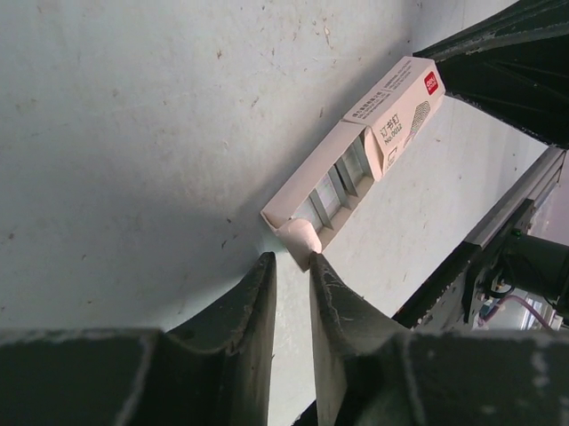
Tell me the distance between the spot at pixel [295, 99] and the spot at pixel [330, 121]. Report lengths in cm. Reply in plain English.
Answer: Just about 2.3 centimeters.
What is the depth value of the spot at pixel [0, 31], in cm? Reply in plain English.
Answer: Roughly 7.7 centimeters from the viewpoint.
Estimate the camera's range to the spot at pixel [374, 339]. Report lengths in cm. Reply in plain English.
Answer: 6.8 centimeters or so.
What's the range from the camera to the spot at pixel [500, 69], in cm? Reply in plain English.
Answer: 16.2 centimeters.
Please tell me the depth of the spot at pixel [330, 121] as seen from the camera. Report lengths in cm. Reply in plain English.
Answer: About 15.9 centimeters from the camera.
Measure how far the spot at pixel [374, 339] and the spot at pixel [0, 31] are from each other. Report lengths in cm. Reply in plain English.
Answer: The distance is about 9.4 centimeters.
